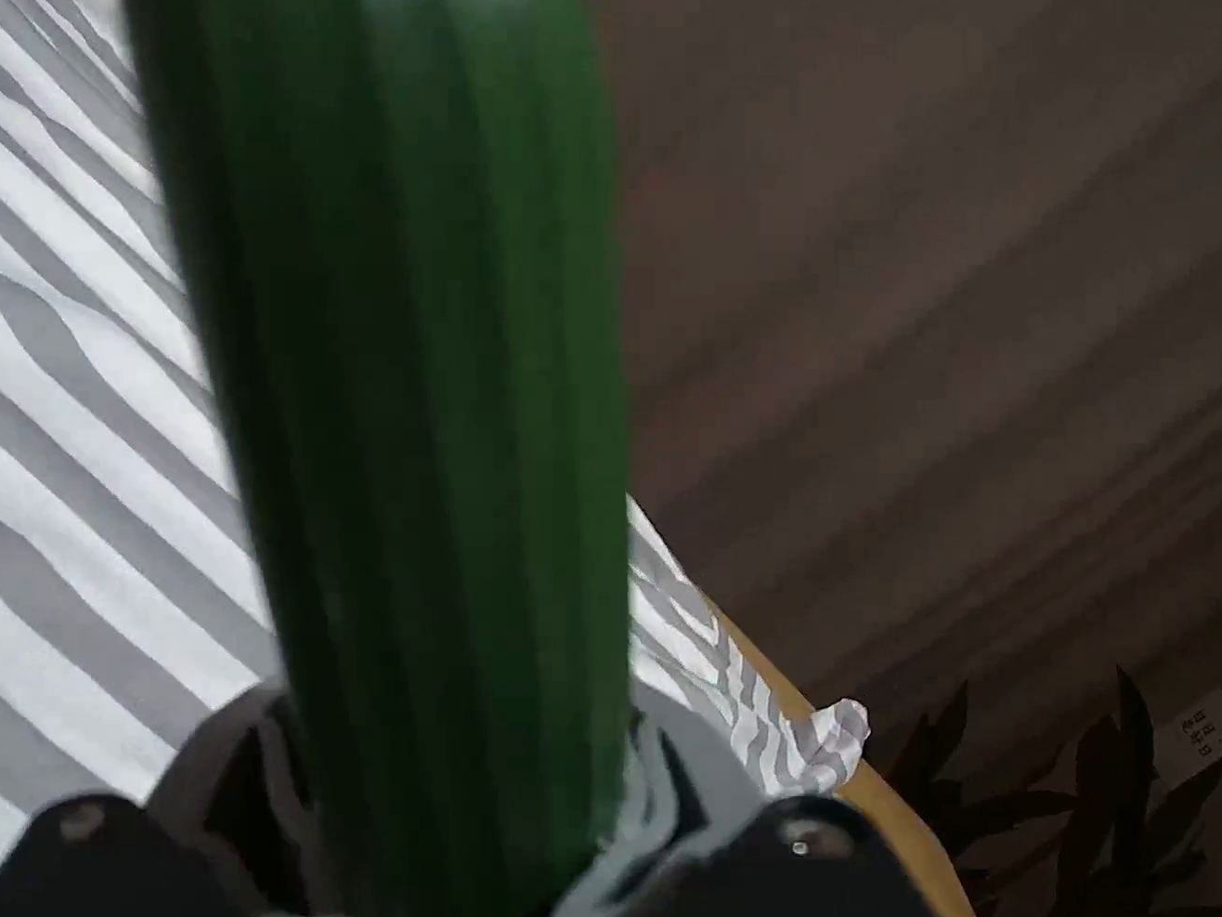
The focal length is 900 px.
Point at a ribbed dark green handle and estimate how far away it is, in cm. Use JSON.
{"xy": [356, 11], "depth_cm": 5.4}
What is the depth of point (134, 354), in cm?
23.2
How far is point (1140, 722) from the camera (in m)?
1.03
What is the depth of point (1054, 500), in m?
1.18
